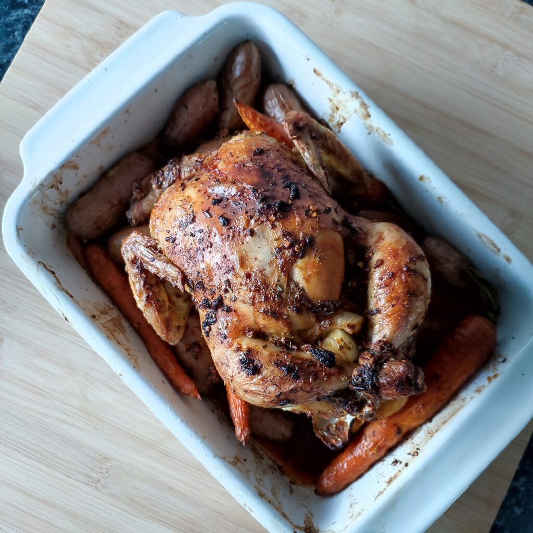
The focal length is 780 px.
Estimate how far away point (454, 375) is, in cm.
58.2
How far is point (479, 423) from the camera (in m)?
0.548
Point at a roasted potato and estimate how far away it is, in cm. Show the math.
Position in the image: (108, 198)
Edges: (74, 234), (146, 156)
Apparent size = √((146 − 74)² + (234 − 156)²) = 106 px
Actual size ≈ 8.5 cm
Depth = focal length × actual size / apparent size = 780 × 8.5 / 106 = 62.5 cm
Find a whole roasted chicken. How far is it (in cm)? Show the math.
Position in the image: (284, 278)
Edges: (175, 163), (396, 397)
Apparent size = √((396 − 175)² + (397 − 163)²) = 322 px
Actual size ≈ 22.5 cm
Depth = focal length × actual size / apparent size = 780 × 22.5 / 322 = 54.5 cm
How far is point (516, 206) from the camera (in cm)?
65.3
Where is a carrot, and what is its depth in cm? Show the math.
Position in the image: (416, 406)
Edges: (321, 494), (492, 325)
Apparent size = √((492 − 321)² + (494 − 325)²) = 240 px
Actual size ≈ 18.3 cm
Depth = focal length × actual size / apparent size = 780 × 18.3 / 240 = 59.5 cm
